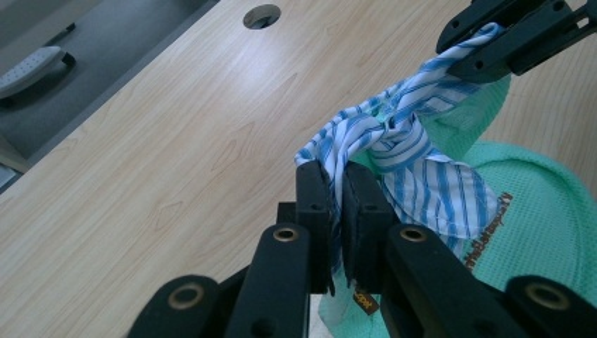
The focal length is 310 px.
From the lens, the spot at (220, 251) is about 0.24 meters away.
Ranking the spot at (456, 113) and the spot at (128, 131) by depth, the farther comes out as the spot at (128, 131).
Of the two, the spot at (579, 68) and the spot at (525, 19), the farther is the spot at (579, 68).
